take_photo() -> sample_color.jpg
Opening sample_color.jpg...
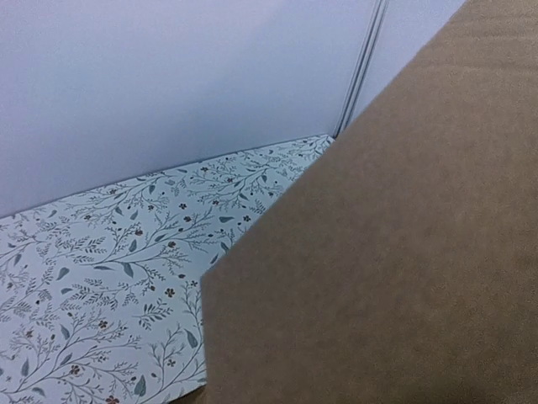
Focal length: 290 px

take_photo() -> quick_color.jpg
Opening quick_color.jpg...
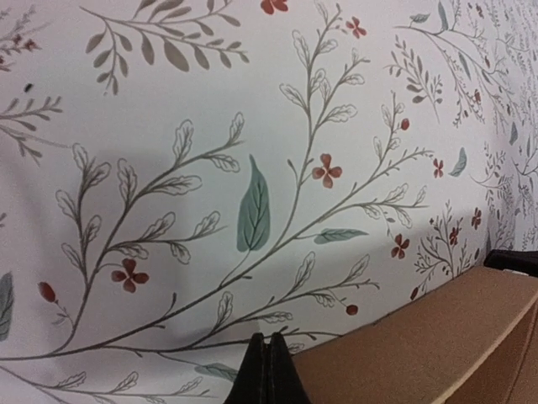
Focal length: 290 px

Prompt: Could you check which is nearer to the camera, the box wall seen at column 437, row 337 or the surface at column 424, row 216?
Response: The box wall seen at column 437, row 337.

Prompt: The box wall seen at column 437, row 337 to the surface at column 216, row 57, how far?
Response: 15.4 centimeters.

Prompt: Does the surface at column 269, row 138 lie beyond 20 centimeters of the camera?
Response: No.

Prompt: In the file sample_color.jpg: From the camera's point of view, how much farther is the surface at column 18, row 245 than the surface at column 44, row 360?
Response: 12.9 centimeters.

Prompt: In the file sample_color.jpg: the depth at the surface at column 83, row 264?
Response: 44.5 centimeters.

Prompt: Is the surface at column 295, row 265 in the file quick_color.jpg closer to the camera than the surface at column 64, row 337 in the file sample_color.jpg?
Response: Yes.

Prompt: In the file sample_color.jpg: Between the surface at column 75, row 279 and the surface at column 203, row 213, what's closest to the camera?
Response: The surface at column 75, row 279.

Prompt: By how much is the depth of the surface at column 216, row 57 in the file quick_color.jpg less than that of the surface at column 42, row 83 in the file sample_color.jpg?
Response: 28.8 centimeters.

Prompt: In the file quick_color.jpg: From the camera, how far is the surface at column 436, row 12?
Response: 15.0 centimeters.

